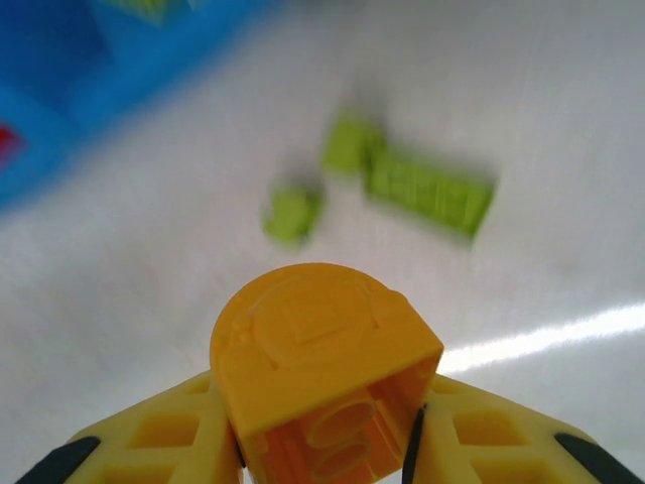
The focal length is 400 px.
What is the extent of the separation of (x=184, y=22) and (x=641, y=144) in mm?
219

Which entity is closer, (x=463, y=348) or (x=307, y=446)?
(x=307, y=446)

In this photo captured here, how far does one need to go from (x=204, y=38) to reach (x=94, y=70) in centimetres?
9.9

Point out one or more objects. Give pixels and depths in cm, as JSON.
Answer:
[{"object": "orange brick", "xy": [323, 348], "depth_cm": 6.6}]

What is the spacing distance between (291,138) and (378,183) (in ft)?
0.204

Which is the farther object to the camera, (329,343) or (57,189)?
(57,189)

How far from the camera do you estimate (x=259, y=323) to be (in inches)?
2.79

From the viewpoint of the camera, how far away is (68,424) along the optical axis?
37.5 cm

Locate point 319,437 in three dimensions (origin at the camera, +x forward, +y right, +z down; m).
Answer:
(0.067, 0.000, 0.033)

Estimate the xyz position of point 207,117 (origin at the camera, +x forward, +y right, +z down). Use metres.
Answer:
(0.256, -0.072, -0.082)

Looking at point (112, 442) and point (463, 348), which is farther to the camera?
point (463, 348)

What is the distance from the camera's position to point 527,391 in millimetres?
220

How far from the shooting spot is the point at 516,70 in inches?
7.52

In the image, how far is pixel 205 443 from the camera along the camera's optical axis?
0.061 m

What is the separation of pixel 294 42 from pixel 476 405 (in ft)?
0.708

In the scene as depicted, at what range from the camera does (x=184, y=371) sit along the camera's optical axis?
0.308m

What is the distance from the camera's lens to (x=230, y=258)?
0.890ft

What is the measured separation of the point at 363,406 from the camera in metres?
0.067
